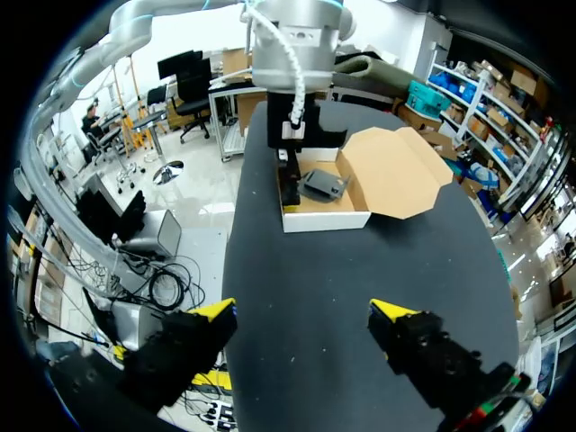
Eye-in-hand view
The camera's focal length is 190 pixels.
### Roughly how far is pixel <229, 173> from the lid at <396, 172> in the actual scene?
approx. 1.494 m

### Find the depth of pixel <229, 173>.
approx. 1.507 m

### Distance of the phone stand at <324, 184> relative to pixel <251, 87>?
approx. 1.243 m

### Could you check which is nearer to the camera, pixel <206, 106> or the box at <324, 217>?
the box at <324, 217>

### The phone stand at <324, 184> — depth?
approx. 0.342 m

### Which one is less deep in the scene, the lid at <396, 172> or pixel <252, 342>?
pixel <252, 342>

### How far back from pixel <382, 171> is pixel <251, 87> along the optical axis?
approx. 0.737 m

